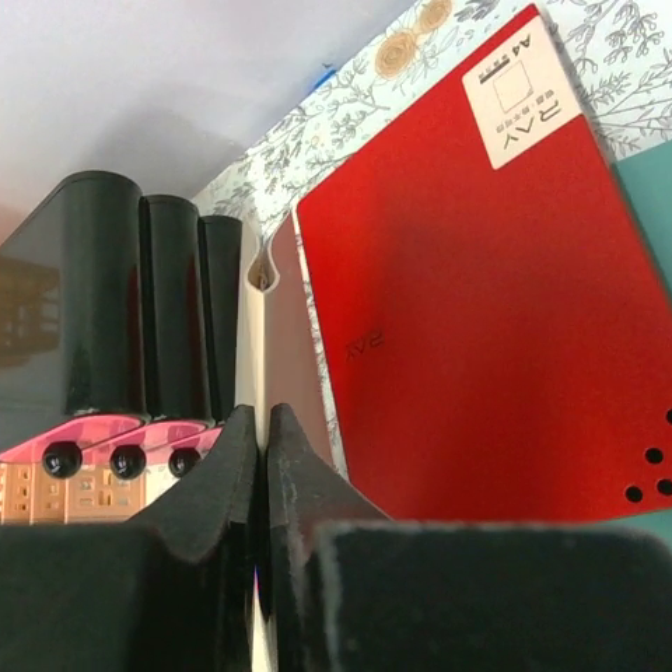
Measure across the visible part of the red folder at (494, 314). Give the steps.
Physical size: about 23.1 cm
Endpoints: (332, 388), (645, 246)
Apparent size = sqrt((645 - 332)^2 + (388 - 246)^2) = 344 px
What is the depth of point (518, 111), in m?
0.374
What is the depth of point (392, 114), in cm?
47.8
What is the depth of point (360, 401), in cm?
45.0
